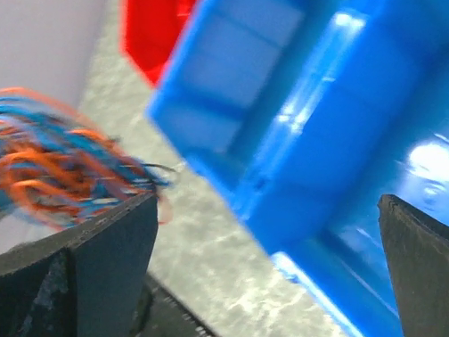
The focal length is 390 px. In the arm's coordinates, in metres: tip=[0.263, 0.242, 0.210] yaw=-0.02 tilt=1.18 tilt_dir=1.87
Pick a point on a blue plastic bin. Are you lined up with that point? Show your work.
Blue plastic bin: at (379, 73)
Spot straight below the gripper: (428, 216)
Gap right in the image: about -0.006 m
Gap up in the image: about 0.099 m
Image right, in the arm's axes = (cos(yaw), sin(yaw)) = (cos(-0.02), sin(-0.02)) = (1.000, -0.020)
Image up, in the arm's axes = (-sin(yaw), cos(yaw)) = (0.020, 1.000)
Move = gap right * image right + gap up * image up = -0.006 * (1.000, -0.020) + 0.099 * (0.020, 1.000) = (-0.004, 0.099) m
Target = tip + move = (0.263, 0.242) + (-0.004, 0.099) = (0.259, 0.341) m
Distance to move = sqrt((-0.004)^2 + 0.099^2) = 0.099 m
Lined up (within 0.02 m)? 0.099 >= 0.02, so no
